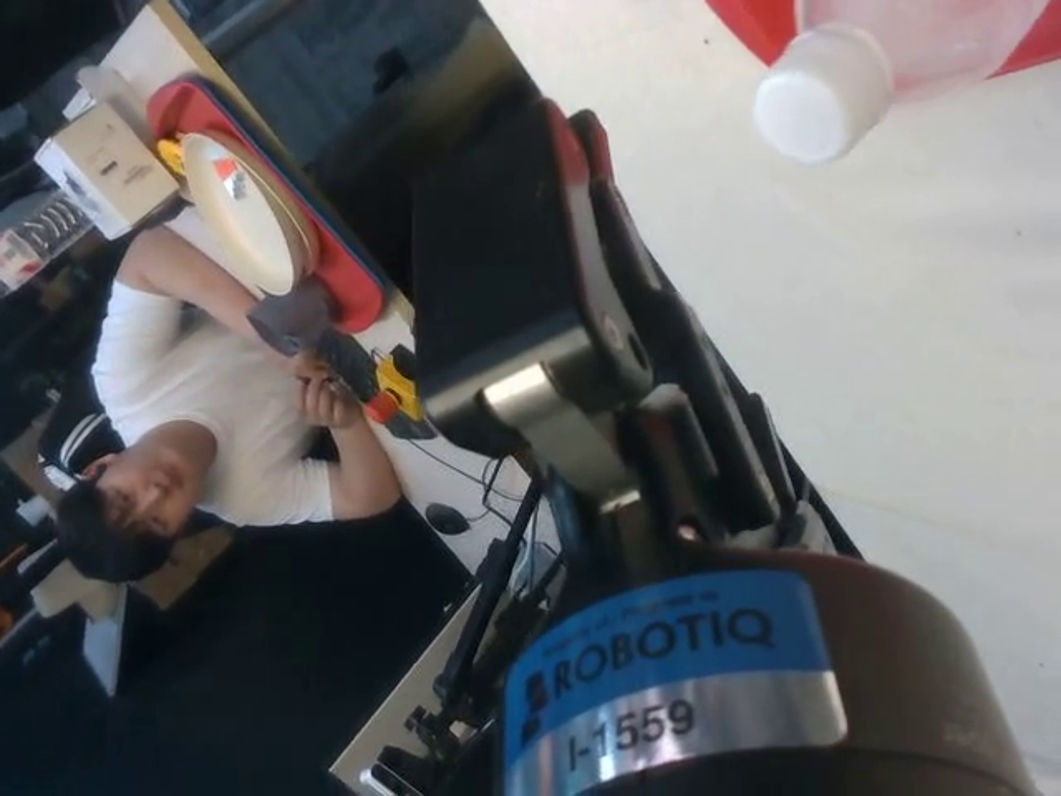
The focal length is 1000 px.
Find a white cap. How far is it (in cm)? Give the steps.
Location: (823, 95)
Opposite edges: (784, 54), (865, 135)
Apparent span = sqrt((865 - 784)**2 + (135 - 54)**2) = 115 px
True span ~ 3.1 cm
Distance = focal length * true span / apparent span = 1000 * 3.1 / 115 = 27.0 cm
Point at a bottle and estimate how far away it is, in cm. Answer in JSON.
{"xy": [859, 57], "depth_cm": 27.1}
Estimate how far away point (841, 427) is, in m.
0.781
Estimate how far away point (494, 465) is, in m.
1.527
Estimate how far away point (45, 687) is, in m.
3.359
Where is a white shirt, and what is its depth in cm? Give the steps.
Location: (156, 373)
Opposite edges: (105, 322), (332, 510)
Apparent span = sqrt((332 - 105)**2 + (510 - 322)**2) = 295 px
True span ~ 52.0 cm
Distance = focal length * true span / apparent span = 1000 * 52.0 / 295 = 176.3 cm
